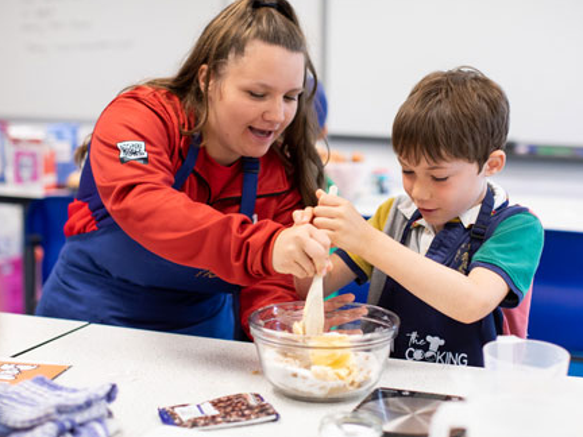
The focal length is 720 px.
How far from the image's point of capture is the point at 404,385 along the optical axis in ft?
3.84

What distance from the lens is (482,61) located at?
147 inches

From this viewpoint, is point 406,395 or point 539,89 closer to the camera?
point 406,395

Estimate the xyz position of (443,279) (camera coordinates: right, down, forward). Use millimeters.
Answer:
(264, 107, 1247)

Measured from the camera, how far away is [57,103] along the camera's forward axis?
15.6ft

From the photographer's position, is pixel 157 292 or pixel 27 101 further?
pixel 27 101

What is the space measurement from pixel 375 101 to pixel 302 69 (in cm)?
255

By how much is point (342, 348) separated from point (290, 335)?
0.08m

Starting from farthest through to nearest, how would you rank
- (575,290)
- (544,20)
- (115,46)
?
(115,46) → (544,20) → (575,290)

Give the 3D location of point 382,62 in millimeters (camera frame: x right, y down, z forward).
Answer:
(498, -852, 3923)

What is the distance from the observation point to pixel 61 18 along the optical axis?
4676mm

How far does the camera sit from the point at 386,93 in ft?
12.9

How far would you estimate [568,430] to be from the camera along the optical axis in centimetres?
67

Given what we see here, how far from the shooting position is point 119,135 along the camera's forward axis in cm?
141

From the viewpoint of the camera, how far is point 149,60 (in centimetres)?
451

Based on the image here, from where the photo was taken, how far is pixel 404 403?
105cm

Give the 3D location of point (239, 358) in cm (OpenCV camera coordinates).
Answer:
(-9, 25, 131)

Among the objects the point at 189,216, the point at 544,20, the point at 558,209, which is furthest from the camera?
the point at 544,20

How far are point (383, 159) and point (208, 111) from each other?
8.54ft

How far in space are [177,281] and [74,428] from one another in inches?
26.0

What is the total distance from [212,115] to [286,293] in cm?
41

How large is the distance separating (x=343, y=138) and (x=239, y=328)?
2.43 meters

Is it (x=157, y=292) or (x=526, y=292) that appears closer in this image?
(x=526, y=292)
